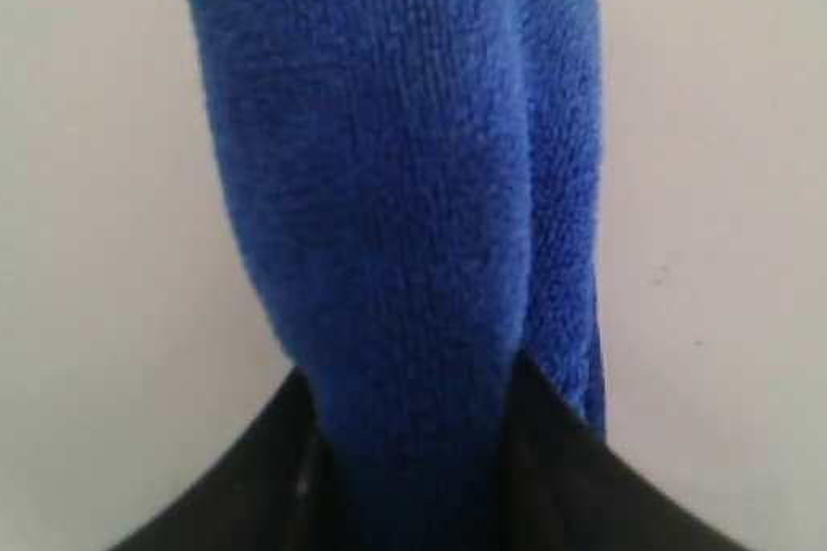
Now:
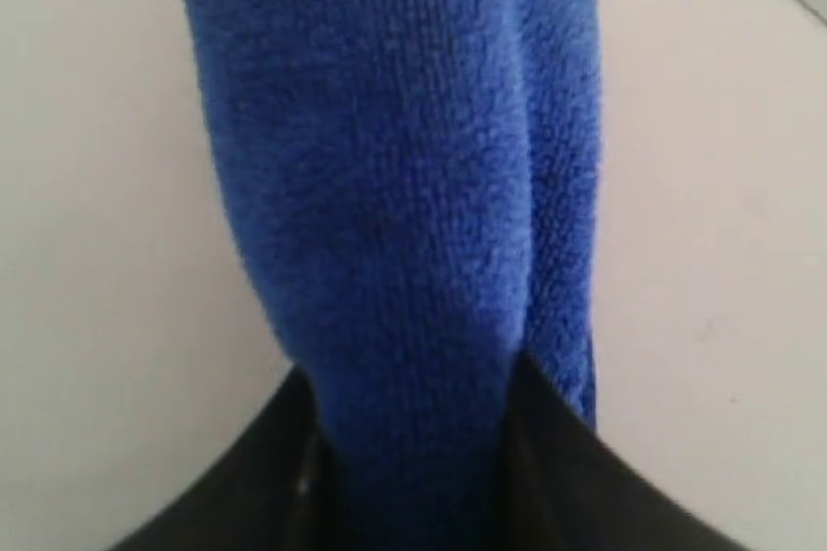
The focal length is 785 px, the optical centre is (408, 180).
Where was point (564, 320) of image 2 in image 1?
moved
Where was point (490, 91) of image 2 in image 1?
moved
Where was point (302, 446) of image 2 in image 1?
on the gripper
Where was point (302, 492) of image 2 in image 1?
on the gripper
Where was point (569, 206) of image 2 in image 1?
moved
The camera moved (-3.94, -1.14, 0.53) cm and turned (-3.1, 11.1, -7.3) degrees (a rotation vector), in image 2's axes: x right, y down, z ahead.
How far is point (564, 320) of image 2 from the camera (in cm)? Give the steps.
Match in image 1: it moved, so can't triangulate
Depth ≈ 11.4 cm
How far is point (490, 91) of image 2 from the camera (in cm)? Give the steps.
Match in image 1: it moved, so can't triangulate
Depth ≈ 8.6 cm
